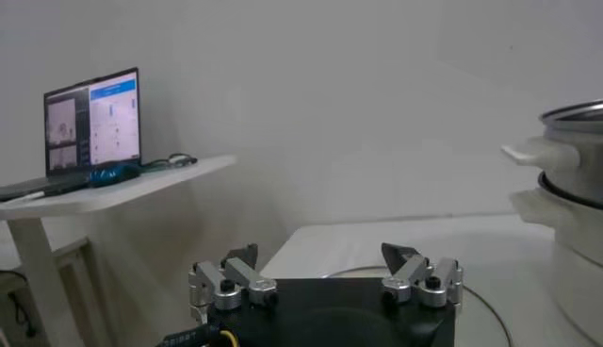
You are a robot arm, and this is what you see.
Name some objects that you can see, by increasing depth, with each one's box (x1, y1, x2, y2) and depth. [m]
white electric steamer pot: [502, 100, 603, 345], 0.284 m
laptop: [0, 68, 141, 202], 0.819 m

